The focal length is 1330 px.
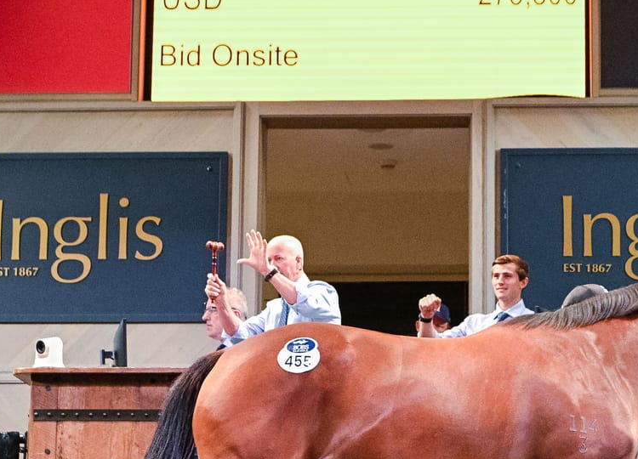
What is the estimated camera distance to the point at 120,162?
7.84m

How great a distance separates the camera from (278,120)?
787 centimetres

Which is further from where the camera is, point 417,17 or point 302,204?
point 302,204

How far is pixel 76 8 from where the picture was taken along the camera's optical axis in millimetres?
8061

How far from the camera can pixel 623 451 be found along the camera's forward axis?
459cm

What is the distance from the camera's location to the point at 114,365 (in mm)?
6135

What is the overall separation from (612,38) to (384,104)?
1.38 meters

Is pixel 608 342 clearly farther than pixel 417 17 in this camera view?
No

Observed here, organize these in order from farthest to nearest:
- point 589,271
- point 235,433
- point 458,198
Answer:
1. point 458,198
2. point 589,271
3. point 235,433

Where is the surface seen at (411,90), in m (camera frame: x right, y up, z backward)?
(0.54, 0.81, -7.80)

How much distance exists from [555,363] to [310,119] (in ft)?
11.3

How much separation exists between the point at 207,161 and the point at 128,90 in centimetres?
64

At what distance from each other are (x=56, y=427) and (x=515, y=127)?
3344mm

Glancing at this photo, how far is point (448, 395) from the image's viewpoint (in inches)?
180

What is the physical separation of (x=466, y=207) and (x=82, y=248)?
213 inches

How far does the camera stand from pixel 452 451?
4545mm

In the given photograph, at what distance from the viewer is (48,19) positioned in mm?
8066

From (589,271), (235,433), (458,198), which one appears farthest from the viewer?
(458,198)

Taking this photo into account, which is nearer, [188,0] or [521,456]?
[521,456]

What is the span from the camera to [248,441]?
176 inches

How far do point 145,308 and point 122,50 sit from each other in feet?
5.04

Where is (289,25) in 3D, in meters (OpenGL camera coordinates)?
(-0.17, 1.20, -7.96)

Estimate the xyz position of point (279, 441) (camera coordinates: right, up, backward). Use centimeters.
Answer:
(-13, -72, -449)
